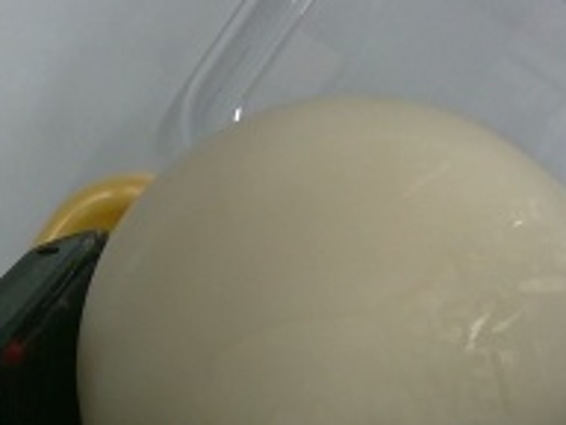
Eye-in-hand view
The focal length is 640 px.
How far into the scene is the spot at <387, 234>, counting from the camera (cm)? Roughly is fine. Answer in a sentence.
The estimated depth of the spot at <387, 234> from the camera is 7 cm.

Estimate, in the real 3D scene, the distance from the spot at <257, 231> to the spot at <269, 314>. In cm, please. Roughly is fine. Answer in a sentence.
In the real scene, the spot at <257, 231> and the spot at <269, 314> are separated by 1 cm, point to point.

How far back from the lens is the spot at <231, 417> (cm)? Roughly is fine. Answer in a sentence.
Relative to the camera, the spot at <231, 417> sits at a depth of 7 cm.

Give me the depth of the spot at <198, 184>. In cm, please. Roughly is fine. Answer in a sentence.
The range from the camera to the spot at <198, 184> is 8 cm.

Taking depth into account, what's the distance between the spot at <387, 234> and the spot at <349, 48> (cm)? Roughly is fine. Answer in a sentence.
The 3D distance between the spot at <387, 234> and the spot at <349, 48> comes to 11 cm.

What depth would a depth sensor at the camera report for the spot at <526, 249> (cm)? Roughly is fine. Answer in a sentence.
The spot at <526, 249> is at a depth of 7 cm.

